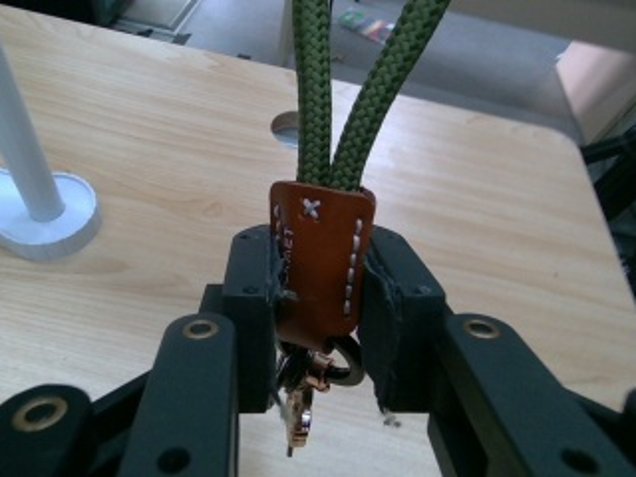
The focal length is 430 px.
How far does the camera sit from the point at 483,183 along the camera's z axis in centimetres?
36.0

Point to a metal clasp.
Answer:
[307,396]

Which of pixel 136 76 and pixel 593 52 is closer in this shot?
pixel 136 76

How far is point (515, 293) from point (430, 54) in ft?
5.87

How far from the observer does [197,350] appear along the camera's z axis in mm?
63

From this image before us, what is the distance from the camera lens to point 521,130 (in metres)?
0.42

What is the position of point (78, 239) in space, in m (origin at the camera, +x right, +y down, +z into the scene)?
(-0.142, 0.001, 0.245)

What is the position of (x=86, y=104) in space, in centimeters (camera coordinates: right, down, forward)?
(-18.4, -10.7, 32.7)

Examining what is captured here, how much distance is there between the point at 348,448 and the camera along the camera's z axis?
8.50 inches

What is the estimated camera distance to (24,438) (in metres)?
0.05

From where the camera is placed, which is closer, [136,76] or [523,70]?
[136,76]

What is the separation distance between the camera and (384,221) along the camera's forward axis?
313mm

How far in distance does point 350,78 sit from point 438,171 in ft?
4.44

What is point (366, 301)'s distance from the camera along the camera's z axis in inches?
3.40

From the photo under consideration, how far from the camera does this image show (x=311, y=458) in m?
0.21

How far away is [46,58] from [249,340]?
15.63 inches

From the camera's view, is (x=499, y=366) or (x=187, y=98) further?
(x=187, y=98)

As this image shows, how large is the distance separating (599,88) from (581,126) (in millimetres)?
137
